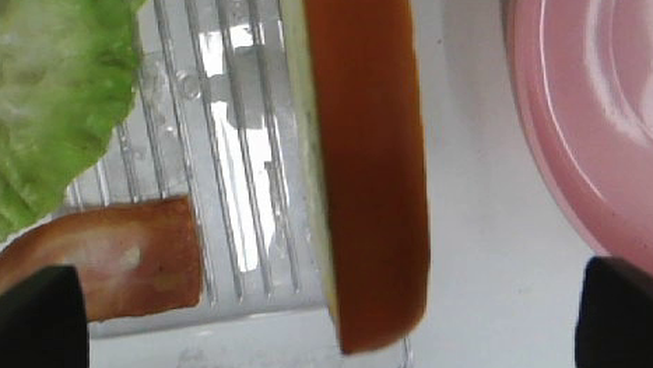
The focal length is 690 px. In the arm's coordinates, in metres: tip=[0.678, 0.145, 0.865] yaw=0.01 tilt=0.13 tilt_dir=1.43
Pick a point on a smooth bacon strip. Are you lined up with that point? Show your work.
Smooth bacon strip: at (134, 256)
Going straight down, the gripper lands at: (328, 293)
Error right in the picture ≈ -0.067 m
Error up in the picture ≈ -0.049 m, after correcting for the viewing angle (in raw pixels, the point is above the landing spot)
Picture right, in the arm's axes = (cos(yaw), sin(yaw)) = (cos(0.01), sin(0.01)) = (1.000, 0.010)
Picture up, in the arm's axes = (-sin(yaw), cos(yaw)) = (-0.010, 1.000)
Move = error right × picture right + error up × picture up = -0.067 × (1.000, 0.010) + (-0.049) × (-0.010, 1.000) = (-0.067, -0.050) m
New position = tip + move = (0.678, 0.145) + (-0.067, -0.050) = (0.611, 0.095) m
Distance to move = √((-0.067)² + (-0.050)²) = 0.084 m
Lined up (within 0.02 m)? 0.084 ≥ 0.02, so no
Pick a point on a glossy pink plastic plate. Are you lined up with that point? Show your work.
Glossy pink plastic plate: at (645, 20)
Going straight down, the gripper lands at: (328, 293)
Error right in the picture ≈ 0.115 m
Error up in the picture ≈ 0.042 m
Picture right, in the arm's axes = (cos(yaw), sin(yaw)) = (cos(0.01), sin(0.01)) = (1.000, 0.010)
Picture up, in the arm's axes = (-sin(yaw), cos(yaw)) = (-0.010, 1.000)
Move = error right × picture right + error up × picture up = 0.115 × (1.000, 0.010) + 0.042 × (-0.010, 1.000) = (0.115, 0.043) m
New position = tip + move = (0.678, 0.145) + (0.115, 0.043) = (0.793, 0.188) m
Distance to move = √(0.115² + 0.043²) = 0.123 m
Lined up (within 0.02 m)? 0.123 ≥ 0.02, so no
